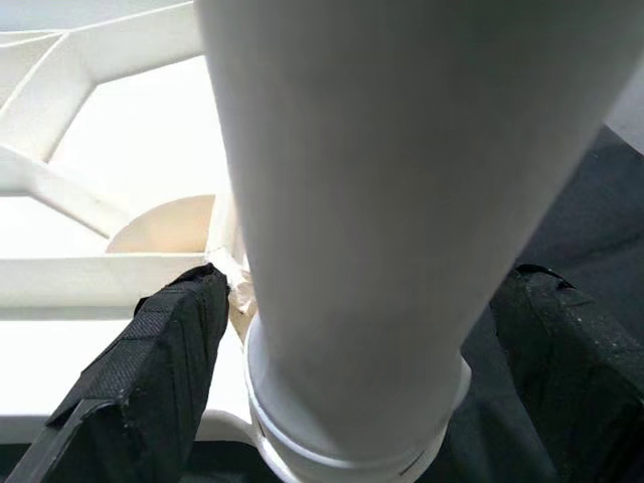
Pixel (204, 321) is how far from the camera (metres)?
0.085 metres
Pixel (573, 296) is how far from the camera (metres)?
0.078 metres
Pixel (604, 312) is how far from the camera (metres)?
0.073 metres
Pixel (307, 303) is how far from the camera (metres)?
0.061 metres
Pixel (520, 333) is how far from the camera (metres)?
0.084 metres
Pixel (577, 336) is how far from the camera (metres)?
0.069 metres
